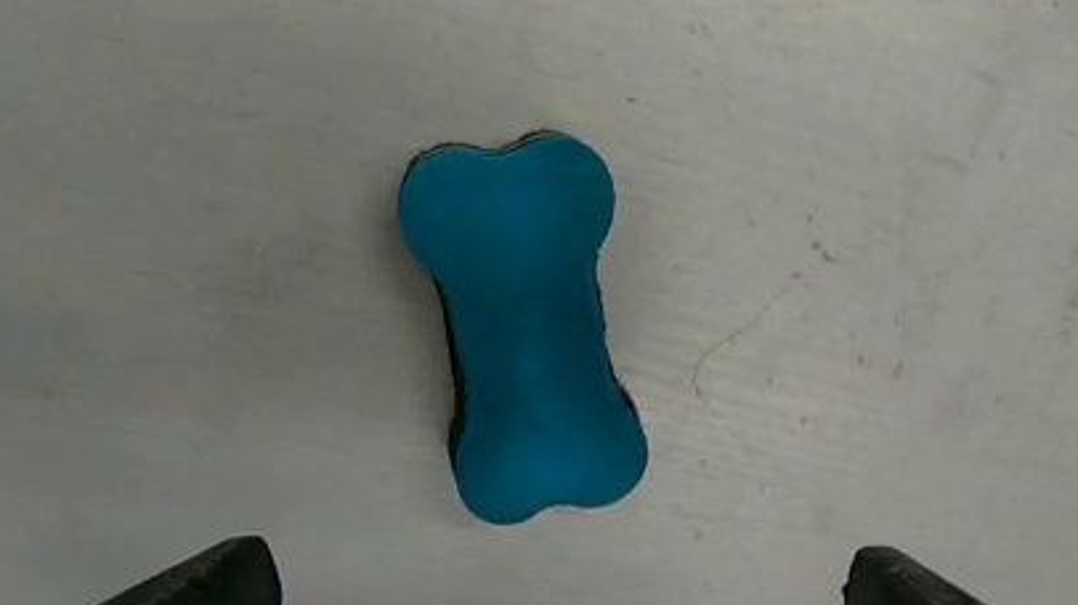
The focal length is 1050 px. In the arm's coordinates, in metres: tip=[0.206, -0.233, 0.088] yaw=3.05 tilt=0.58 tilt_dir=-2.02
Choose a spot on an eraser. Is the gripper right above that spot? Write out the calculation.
Eraser: pixel (524, 327)
Spot straight below the gripper: (505, 440)
Gap right in the image ≈ 0.004 m
Gap up in the image ≈ 0.022 m
Image right, in the arm's axes = (cos(yaw), sin(yaw)) = (cos(3.05), sin(3.05)) = (-0.996, 0.091)
Image up, in the arm's axes = (-sin(yaw), cos(yaw)) = (-0.091, -0.996)
Move = gap right × image right + gap up × image up = 0.004 × (-0.996, 0.091) + 0.022 × (-0.091, -0.996) = (-0.006, -0.022) m
New position = tip + move = (0.206, -0.233) + (-0.006, -0.022) = (0.200, -0.255) m
Distance to move = √((-0.006)² + (-0.022)²) = 0.023 m
Lined up (within 0.02 m)? 0.023 ≥ 0.02, so no
